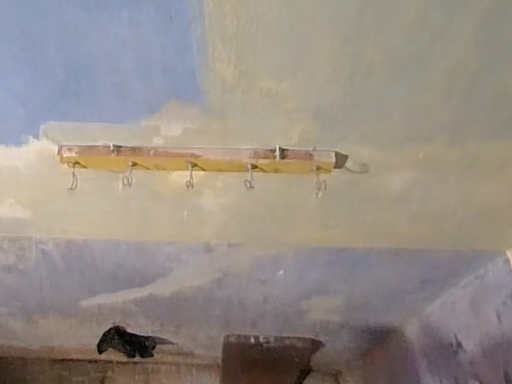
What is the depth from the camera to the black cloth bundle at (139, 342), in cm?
165.1
